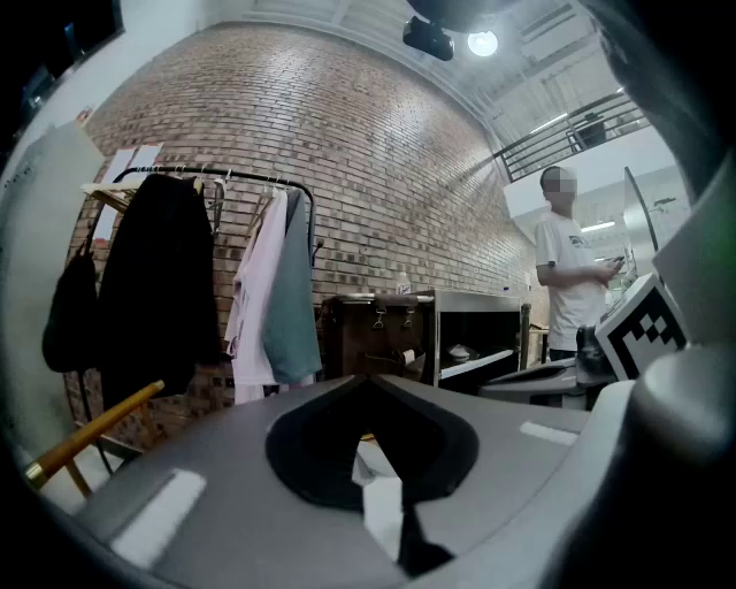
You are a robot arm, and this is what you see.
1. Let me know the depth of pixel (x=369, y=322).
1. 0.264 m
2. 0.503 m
2
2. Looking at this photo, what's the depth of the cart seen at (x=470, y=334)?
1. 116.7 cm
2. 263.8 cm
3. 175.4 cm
1
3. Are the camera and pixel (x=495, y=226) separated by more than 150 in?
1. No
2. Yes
1
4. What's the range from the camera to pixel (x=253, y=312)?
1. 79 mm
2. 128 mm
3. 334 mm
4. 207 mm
3
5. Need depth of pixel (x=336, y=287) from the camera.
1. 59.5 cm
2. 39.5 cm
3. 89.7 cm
3
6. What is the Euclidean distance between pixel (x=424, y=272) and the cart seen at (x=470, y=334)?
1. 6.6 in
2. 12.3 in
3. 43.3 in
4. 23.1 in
4
